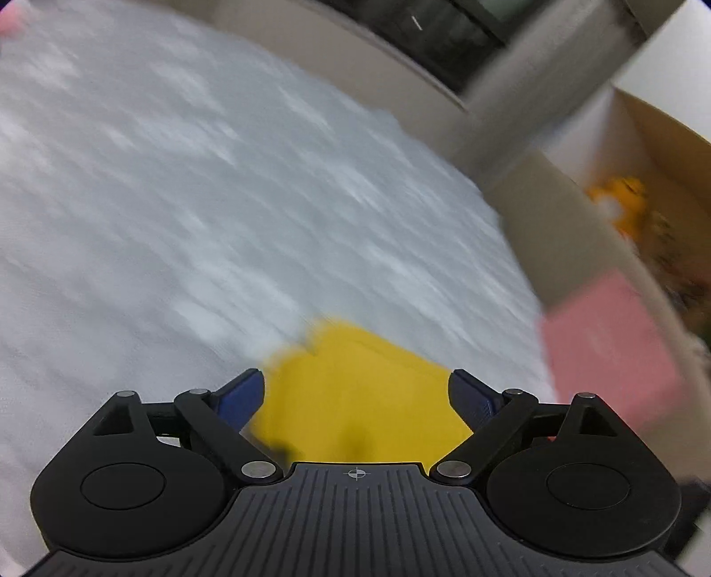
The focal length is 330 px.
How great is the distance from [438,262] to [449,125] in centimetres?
166.5

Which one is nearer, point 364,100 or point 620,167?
point 620,167

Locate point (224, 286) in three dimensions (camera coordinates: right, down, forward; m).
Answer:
(-0.120, -0.006, 0.290)

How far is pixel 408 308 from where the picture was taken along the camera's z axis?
17.46 inches

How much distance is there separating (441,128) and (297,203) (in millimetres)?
1804

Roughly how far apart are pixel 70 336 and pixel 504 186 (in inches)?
55.73

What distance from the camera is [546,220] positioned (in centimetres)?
98.6

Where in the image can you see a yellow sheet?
(356,386)

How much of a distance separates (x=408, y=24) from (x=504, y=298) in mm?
1830

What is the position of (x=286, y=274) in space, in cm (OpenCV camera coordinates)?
(-7.3, -1.9, 34.7)

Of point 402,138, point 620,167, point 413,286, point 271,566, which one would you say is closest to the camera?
point 271,566

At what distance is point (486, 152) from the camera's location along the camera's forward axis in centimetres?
181.4

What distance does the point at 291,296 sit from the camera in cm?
33.4

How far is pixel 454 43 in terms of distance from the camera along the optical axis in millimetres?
1578

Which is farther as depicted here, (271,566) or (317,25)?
(317,25)

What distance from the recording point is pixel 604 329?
0.540m

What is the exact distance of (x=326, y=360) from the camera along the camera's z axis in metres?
0.220

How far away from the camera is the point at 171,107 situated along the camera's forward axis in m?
0.403
